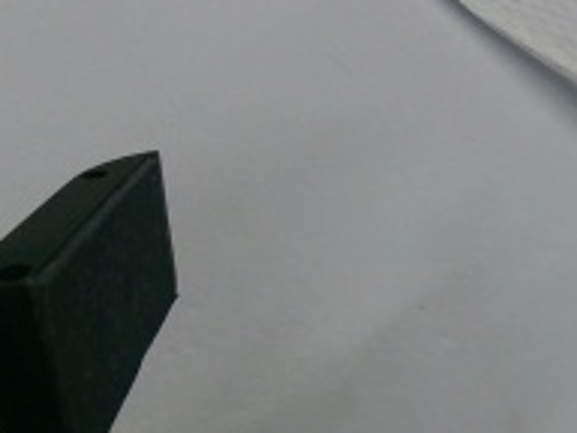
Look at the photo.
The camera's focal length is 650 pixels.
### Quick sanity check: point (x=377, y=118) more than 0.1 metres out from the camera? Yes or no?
yes

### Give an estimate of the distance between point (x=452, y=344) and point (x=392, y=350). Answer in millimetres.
Approximately 15 millimetres.

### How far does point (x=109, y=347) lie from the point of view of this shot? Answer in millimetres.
Approximately 88 millimetres.

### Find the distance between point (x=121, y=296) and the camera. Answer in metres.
Depth: 0.091 metres.

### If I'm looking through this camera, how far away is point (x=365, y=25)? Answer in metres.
Roughly 0.226 metres.

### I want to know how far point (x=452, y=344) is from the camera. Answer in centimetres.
Its depth is about 15.9 centimetres.

